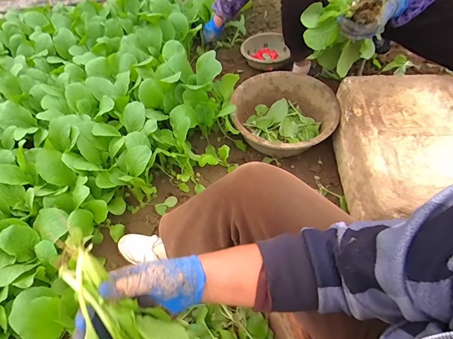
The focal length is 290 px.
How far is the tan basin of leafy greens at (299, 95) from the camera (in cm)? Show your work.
Endpoints: (230, 115), (340, 115)
True size ≈ 37.9 cm
Size in the image = 340 − 230 = 110 px
Distance from the camera = focal length × true size / size in the image = 290 × 37.9 / 110 = 99.9 cm
